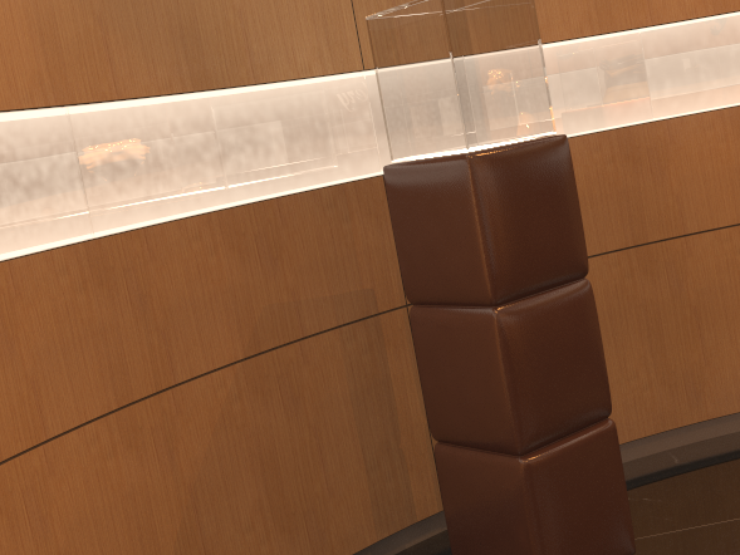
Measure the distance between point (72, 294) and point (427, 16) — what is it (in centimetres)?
137

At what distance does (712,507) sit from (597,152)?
1.52 m

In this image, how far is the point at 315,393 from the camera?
4056 millimetres

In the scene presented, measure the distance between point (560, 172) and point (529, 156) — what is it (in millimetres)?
147

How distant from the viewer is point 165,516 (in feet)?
11.6

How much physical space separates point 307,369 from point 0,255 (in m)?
1.30

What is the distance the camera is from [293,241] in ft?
13.1

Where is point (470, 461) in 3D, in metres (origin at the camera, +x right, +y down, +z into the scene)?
(0.34, 0.61, 3.73)

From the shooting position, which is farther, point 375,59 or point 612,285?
point 612,285

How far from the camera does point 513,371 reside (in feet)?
11.5

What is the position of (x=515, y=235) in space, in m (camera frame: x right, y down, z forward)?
(0.46, -0.13, 3.49)

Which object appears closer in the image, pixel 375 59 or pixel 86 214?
pixel 86 214

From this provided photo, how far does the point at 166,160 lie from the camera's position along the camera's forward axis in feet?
11.9

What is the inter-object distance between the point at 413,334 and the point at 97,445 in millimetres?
1116

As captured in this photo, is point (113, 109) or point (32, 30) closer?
point (32, 30)

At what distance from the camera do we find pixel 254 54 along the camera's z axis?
391cm

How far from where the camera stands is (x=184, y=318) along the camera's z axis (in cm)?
364

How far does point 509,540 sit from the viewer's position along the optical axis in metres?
3.64

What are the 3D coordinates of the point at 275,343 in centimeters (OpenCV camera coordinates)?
(-33, 23, 393)

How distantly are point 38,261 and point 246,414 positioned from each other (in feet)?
3.20

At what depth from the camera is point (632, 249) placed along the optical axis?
15.6 feet

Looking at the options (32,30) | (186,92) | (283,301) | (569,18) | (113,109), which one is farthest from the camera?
(569,18)

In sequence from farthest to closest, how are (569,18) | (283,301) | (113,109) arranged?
(569,18) → (283,301) → (113,109)
